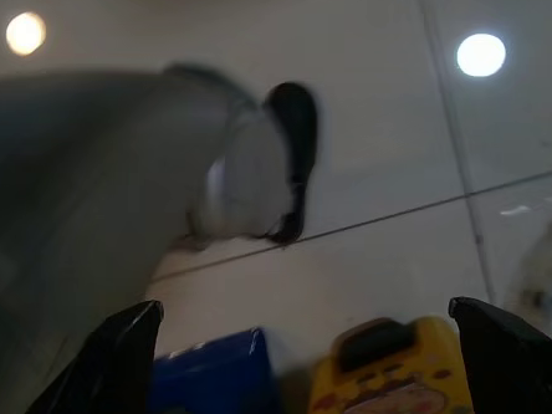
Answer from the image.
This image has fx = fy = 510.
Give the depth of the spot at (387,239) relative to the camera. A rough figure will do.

63 cm.

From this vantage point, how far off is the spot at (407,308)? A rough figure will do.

64 cm.

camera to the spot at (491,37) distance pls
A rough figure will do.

58 cm.

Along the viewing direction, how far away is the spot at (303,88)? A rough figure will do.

61 cm.

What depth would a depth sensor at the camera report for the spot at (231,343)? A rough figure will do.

67 cm.

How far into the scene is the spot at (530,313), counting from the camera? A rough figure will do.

60 cm.

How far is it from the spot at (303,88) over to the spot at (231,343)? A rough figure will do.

34 cm.

